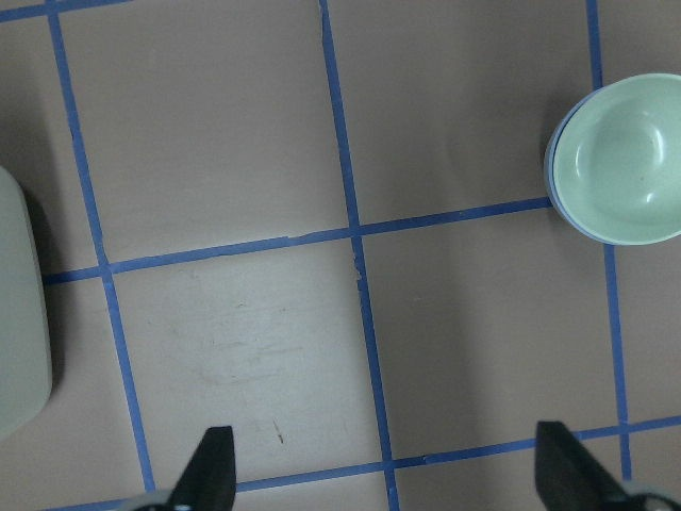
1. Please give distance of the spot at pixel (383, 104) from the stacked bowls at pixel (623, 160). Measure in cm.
22.3 centimetres
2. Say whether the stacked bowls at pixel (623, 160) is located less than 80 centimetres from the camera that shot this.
yes
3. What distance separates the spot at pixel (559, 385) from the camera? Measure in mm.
491 millimetres
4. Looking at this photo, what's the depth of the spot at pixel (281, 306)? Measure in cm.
47.8 centimetres
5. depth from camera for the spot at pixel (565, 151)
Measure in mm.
441 millimetres
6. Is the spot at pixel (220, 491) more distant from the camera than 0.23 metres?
no
